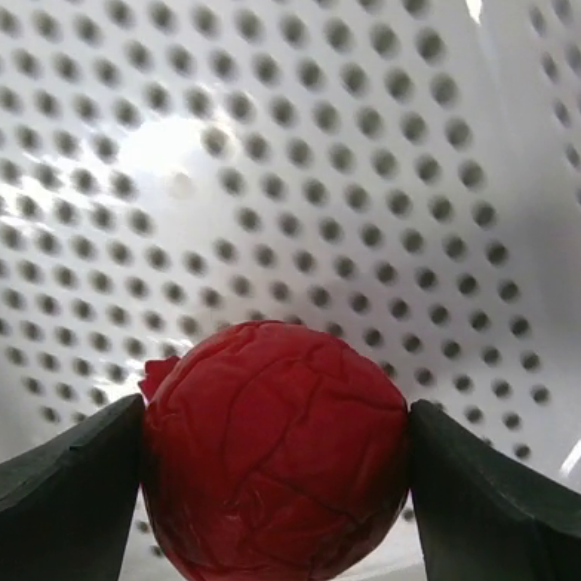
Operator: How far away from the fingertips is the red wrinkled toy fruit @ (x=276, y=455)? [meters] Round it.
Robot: 0.03 meters
